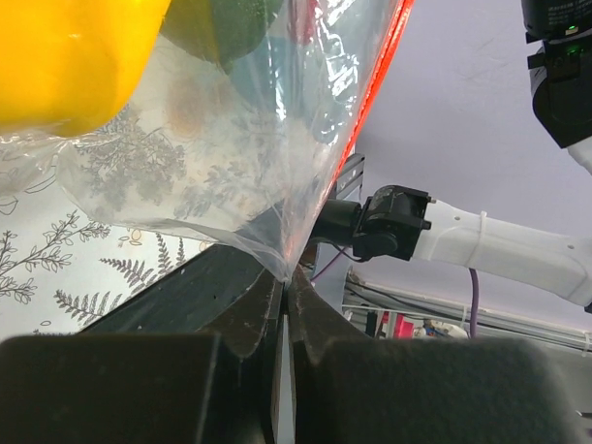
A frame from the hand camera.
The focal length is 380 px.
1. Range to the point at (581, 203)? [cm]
65.4
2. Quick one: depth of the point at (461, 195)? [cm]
72.3
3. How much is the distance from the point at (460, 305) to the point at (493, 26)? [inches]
20.5
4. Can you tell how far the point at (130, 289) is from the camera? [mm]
230
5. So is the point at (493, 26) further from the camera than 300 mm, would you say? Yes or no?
Yes
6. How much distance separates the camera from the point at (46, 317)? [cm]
18.0
